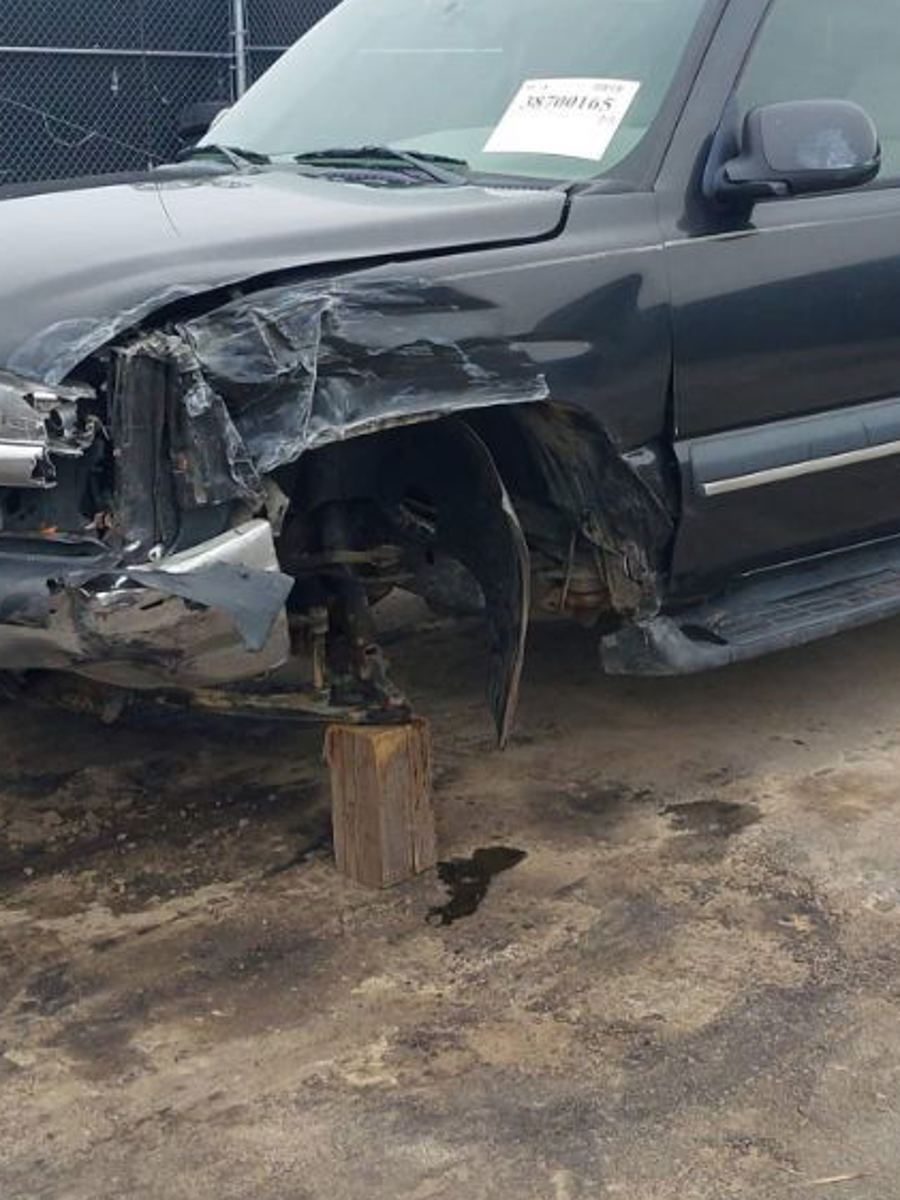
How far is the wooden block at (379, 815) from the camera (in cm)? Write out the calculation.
Edge pixels: (374, 723), (389, 888)
Actual span ≈ 35.3 cm
Span in pixels = sqrt((389 - 374)^2 + (888 - 723)^2) = 166 px
Focal length ≈ 1760 px
Depth = focal length * actual span / span in pixels = 1760 * 35.3 / 166 = 374.3 cm
